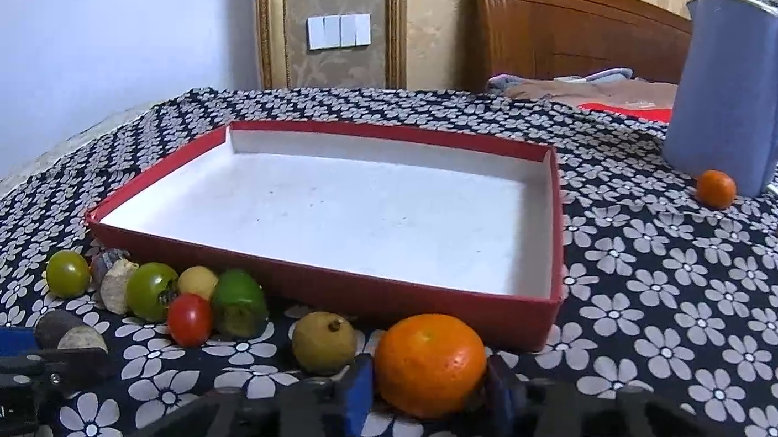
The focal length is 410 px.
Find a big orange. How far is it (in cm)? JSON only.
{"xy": [431, 363], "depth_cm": 13.0}
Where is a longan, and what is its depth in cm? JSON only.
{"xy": [323, 342], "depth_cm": 17.1}
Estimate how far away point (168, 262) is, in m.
0.216
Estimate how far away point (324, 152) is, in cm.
36.6
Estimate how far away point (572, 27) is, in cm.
124.7
